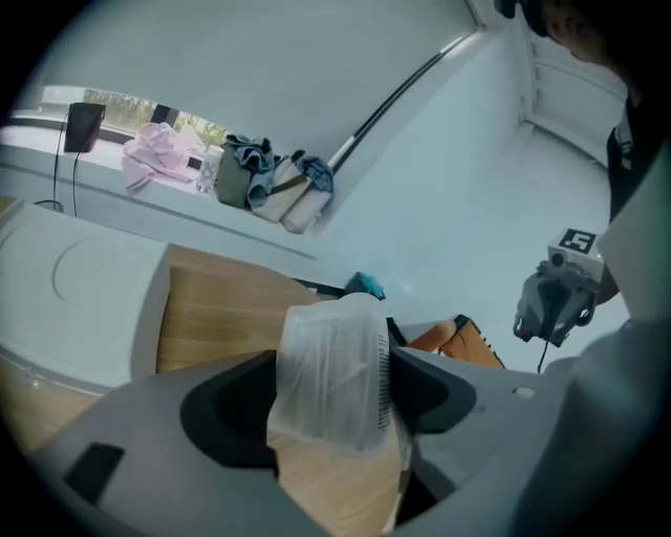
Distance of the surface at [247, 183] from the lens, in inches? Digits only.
20.0
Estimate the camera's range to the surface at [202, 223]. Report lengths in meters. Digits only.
0.539
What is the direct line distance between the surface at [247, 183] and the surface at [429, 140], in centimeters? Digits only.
93.6
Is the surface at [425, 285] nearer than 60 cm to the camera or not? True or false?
False.
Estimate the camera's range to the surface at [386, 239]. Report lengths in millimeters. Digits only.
1061
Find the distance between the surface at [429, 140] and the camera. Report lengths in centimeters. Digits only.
64.0
